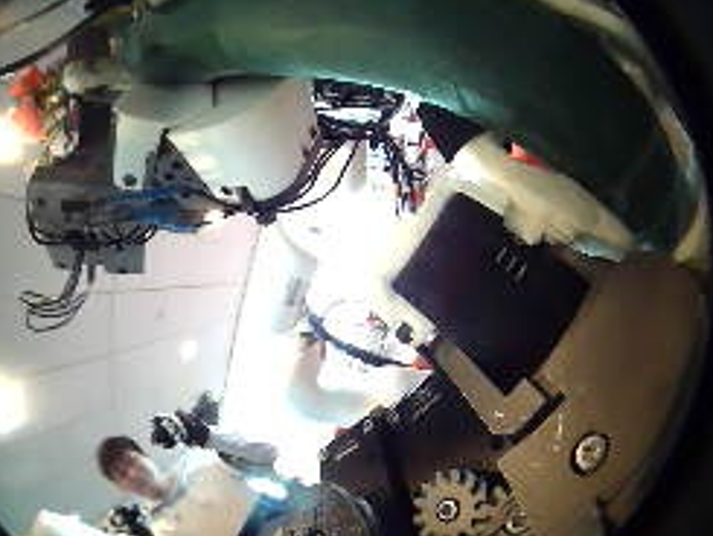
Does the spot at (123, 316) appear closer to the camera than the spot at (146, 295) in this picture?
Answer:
yep
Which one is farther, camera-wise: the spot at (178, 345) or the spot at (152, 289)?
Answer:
spot at (178, 345)
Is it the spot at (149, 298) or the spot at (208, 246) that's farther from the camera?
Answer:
spot at (208, 246)
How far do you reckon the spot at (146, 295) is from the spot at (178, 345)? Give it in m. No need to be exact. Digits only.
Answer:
0.8
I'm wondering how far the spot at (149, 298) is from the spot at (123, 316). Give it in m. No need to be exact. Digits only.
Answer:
0.3
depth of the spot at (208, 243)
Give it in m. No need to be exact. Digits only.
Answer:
2.1
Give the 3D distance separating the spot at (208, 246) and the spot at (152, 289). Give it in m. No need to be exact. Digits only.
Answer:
0.8
